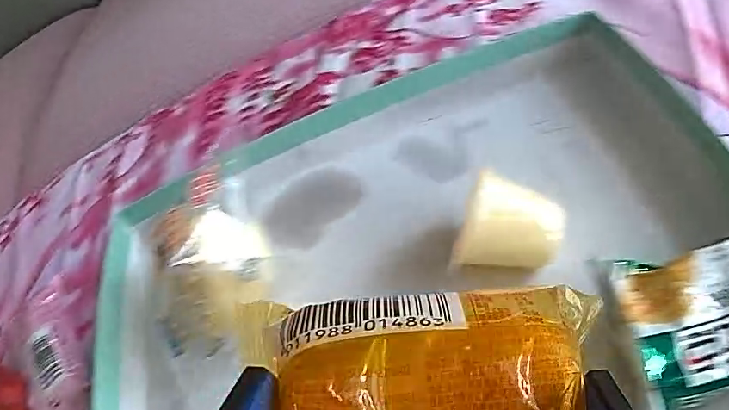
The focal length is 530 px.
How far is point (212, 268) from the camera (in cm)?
20.5
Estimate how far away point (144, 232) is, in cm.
28.1
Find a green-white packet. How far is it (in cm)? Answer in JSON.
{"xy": [713, 317], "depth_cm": 15.2}
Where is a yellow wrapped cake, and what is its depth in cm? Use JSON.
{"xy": [429, 394], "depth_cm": 11.0}
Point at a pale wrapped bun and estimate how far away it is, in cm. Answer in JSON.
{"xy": [210, 274], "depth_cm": 20.5}
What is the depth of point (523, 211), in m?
0.196
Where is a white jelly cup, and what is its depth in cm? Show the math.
Position in the image: (507, 231)
Opposite edges: (464, 215), (561, 246)
Size in pixels = √((561 - 464)² + (246 - 215)²) = 102 px
Physical size ≈ 3.9 cm
Depth = focal length · physical size / size in pixels = 530 · 3.9 / 102 = 20.3 cm
